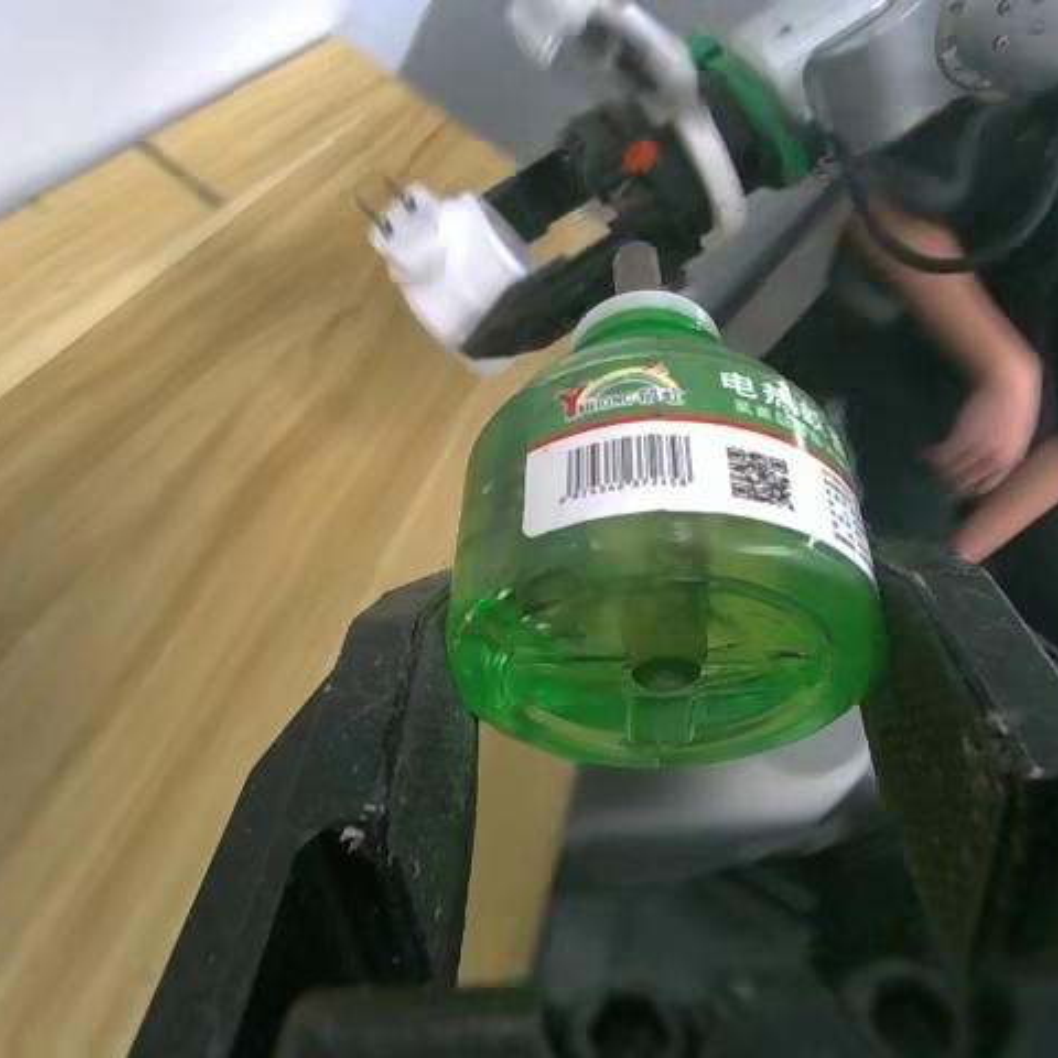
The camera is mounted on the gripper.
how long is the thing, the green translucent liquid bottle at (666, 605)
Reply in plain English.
The span of the green translucent liquid bottle at (666, 605) along its longest direction is 5.7 centimeters.
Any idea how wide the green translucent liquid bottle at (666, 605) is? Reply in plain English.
To fit around the green translucent liquid bottle at (666, 605), the fingers should spread 3.8 centimeters.
